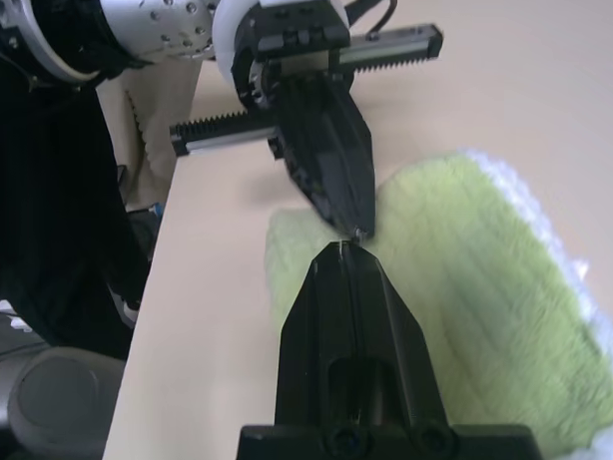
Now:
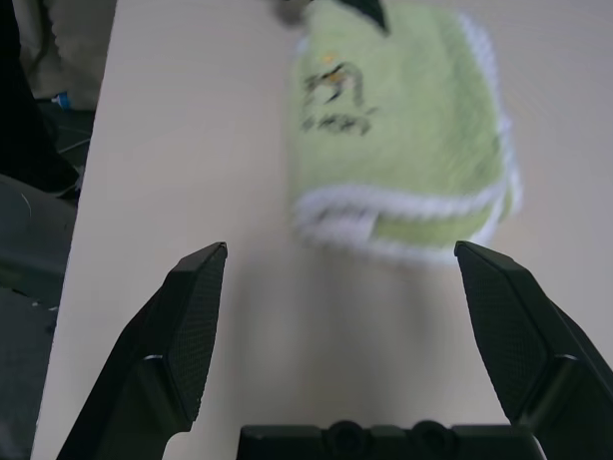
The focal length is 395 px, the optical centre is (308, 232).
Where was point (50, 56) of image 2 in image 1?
[144, 170]
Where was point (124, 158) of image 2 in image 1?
[152, 421]
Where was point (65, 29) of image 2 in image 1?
[156, 147]
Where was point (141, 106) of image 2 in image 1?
[179, 330]
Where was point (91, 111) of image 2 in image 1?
hidden
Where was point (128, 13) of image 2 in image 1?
[176, 194]
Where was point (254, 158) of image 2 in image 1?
hidden
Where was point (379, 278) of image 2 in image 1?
out of view
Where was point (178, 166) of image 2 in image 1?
[218, 434]
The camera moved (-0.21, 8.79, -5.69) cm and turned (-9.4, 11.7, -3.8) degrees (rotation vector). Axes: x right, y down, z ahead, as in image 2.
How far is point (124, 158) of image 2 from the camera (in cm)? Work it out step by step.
In image 1: (152, 421)
Lens distortion: small
Without the rotation = (152, 421) rotated by (9.4, -11.7, 3.8) degrees = (52, 349)
Parallax in y = 349 − 158 = 191 px
Pixels from centre = 349 − 232 = 117 px
Depth = (focal length × move down − pixels from centre × move ahead) ÷ parallax = (395 × 8.79 − 117 × (-5.69)) ÷ 191 = (3472.05 − (-665.73)) ÷ 191 = 4137.78 ÷ 191 = 21.7 cm
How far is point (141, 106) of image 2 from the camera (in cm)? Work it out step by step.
In image 1: (179, 330)
Lens distortion: small
Without the rotation = (179, 330) rotated by (9.4, -11.7, 3.8) degrees = (82, 257)
Parallax in y = 257 − 106 = 151 px
Pixels from centre = 257 − 232 = 25 px
Depth = (focal length × move down − pixels from centre × move ahead) ÷ parallax = (395 × 8.79 − 25 × (-5.69)) ÷ 151 = (3472.05 − (-142.25)) ÷ 151 = 3614.3 ÷ 151 = 23.9 cm
